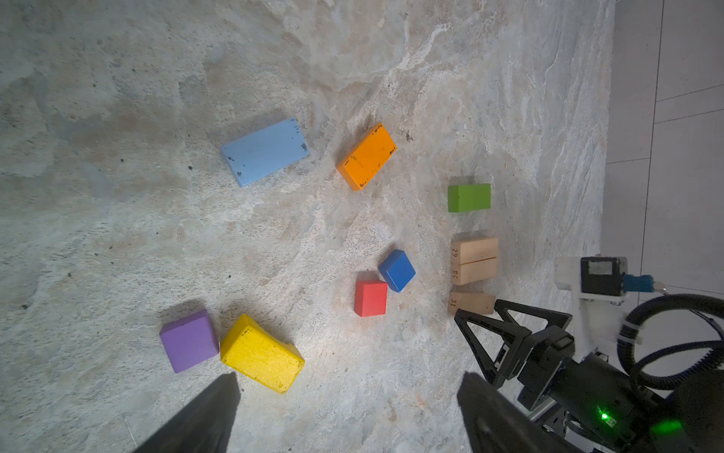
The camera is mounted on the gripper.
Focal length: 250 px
Which way in the image should the green brick located at (x=466, y=199) be dragged so it ends up nearer the yellow brick located at (x=270, y=361), right or left?
(1) left
(2) right
1
After rotating the picture half a turn, is the yellow brick located at (x=270, y=361) on the right or left of the green brick located at (x=466, y=199)?
(1) left
(2) right
2
If depth is the z coordinate along the optical axis, pointing away from the lens, is the depth of the green brick located at (x=466, y=199) lower than that of the blue wooden cube located at (x=257, y=154)?
(1) no
(2) yes
1
